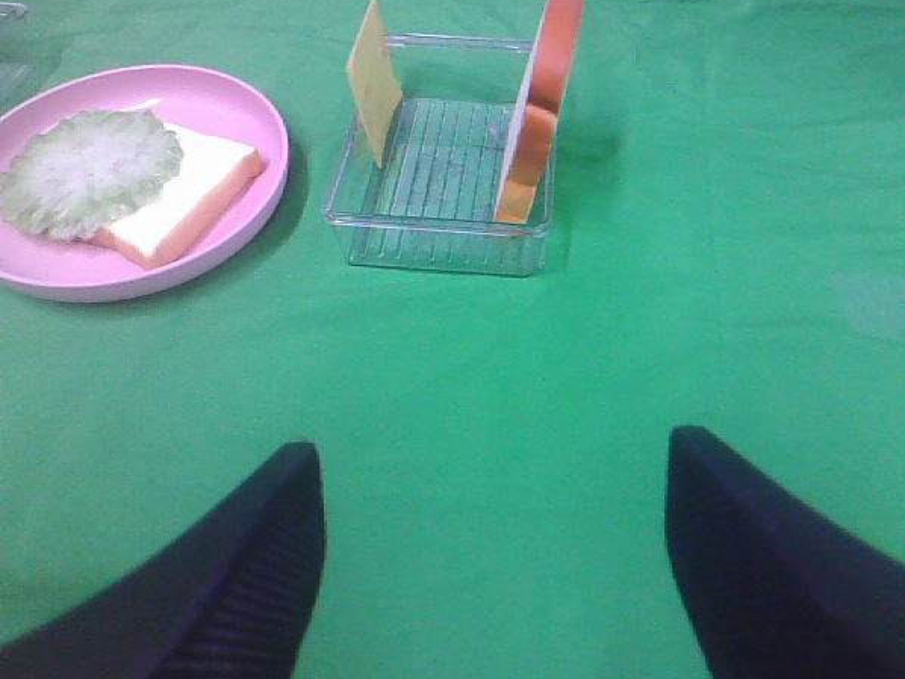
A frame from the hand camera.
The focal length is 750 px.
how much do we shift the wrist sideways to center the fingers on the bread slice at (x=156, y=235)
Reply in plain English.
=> Should be 187 millimetres to the left.
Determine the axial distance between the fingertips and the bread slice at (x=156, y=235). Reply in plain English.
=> Roughly 335 millimetres ahead of the tips.
